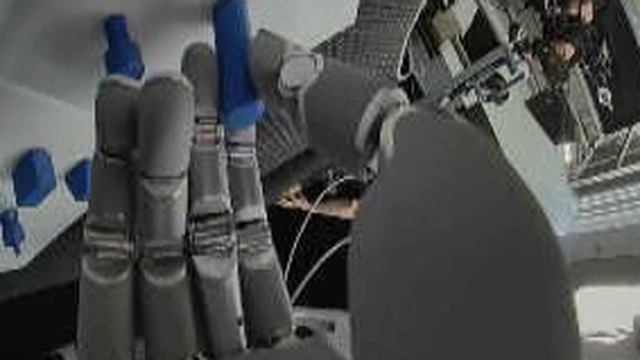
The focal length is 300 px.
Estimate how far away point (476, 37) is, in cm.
126.7
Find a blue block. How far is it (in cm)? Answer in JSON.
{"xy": [35, 177], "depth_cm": 11.0}
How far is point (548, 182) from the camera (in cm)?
233.8
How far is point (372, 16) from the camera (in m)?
0.24
